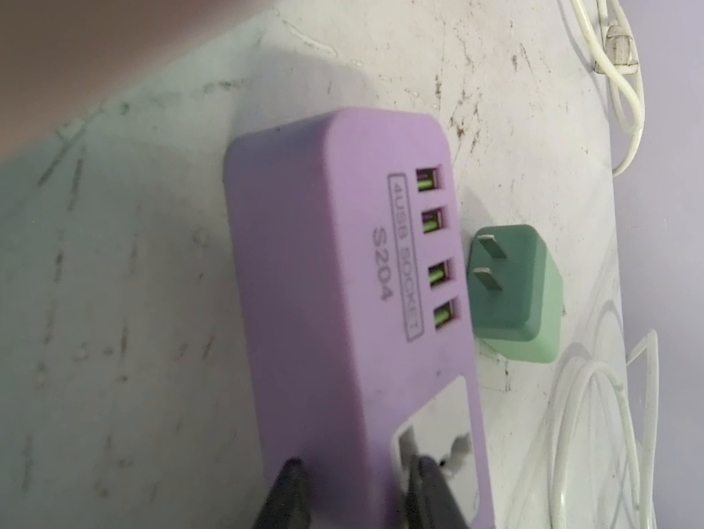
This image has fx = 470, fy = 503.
Input: If two balls were rolled at equal speed straight from the camera, one to the purple power strip and one to the teal plug, which object would be hit later, the purple power strip or the teal plug?
Output: the teal plug
Input: In the horizontal range covered by the teal plug and the purple power strip, is the teal plug at the right or left end?
Output: right
Input: If a cloth is pulled across the picture starting from the right edge, which gets covered first: the teal plug or the purple power strip?
Output: the teal plug
Input: If the two objects were slid sideways until they lined up along the camera's line of sight, which would block the other from view, the purple power strip or the teal plug?
Output: the purple power strip
